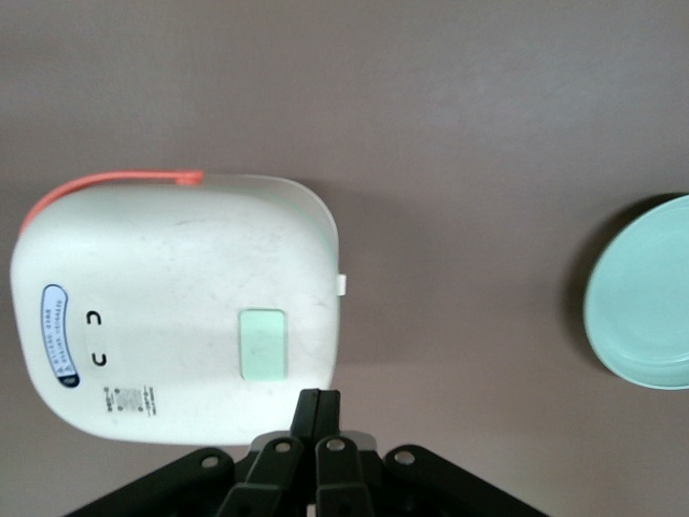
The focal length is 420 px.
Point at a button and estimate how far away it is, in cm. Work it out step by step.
Position in the image: (262, 345)
Endpoints: (239, 345), (286, 345)
Span in the image = 286 − 239 = 47 px
Actual span ≈ 2.7 cm
Distance from the camera = focal length × actual span ÷ span in the image = 420 × 2.7 ÷ 47 = 24.1 cm
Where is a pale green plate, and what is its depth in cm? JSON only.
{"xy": [646, 296], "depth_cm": 41.0}
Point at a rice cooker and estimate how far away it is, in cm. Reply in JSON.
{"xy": [173, 303], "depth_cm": 22.6}
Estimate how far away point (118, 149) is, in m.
0.385
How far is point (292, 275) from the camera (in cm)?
22.6
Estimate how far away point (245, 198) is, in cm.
22.5
